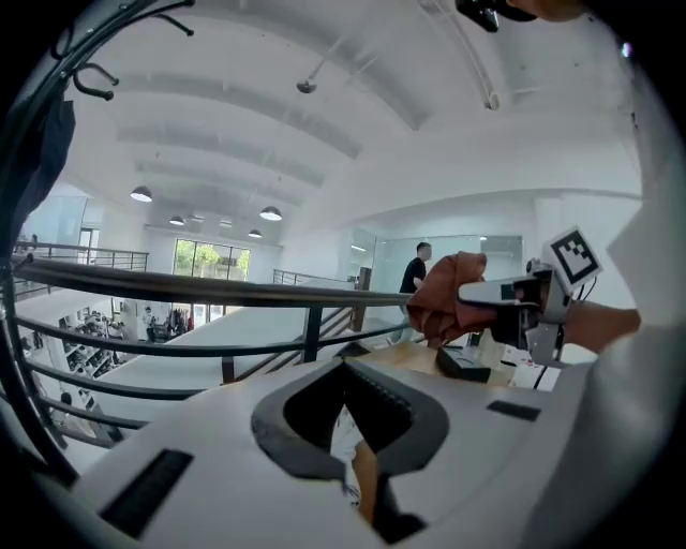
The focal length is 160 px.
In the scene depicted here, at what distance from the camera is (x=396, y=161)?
7.412 feet

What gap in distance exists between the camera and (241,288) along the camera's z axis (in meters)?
0.483

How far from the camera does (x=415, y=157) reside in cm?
198.0

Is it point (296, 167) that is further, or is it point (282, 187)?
point (282, 187)

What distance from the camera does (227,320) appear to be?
162.8 centimetres

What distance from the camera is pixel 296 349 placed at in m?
0.630

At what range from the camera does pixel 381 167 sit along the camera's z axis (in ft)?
8.252

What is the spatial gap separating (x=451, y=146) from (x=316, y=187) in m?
3.362

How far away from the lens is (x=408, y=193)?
2097 mm

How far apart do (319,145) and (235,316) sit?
3470mm

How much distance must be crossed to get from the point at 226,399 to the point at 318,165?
4.383 m

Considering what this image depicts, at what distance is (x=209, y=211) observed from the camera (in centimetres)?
422.2

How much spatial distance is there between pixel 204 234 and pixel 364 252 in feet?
18.137

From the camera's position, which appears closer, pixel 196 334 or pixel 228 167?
pixel 196 334

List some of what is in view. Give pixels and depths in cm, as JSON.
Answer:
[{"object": "cloth", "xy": [446, 299], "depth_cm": 21.0}]

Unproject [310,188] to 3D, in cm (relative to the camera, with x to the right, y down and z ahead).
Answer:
(-90.0, -252.7, 420.5)

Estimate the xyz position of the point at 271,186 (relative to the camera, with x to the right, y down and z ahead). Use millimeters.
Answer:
(-2018, -2623, 4078)

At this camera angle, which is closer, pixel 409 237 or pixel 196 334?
pixel 196 334
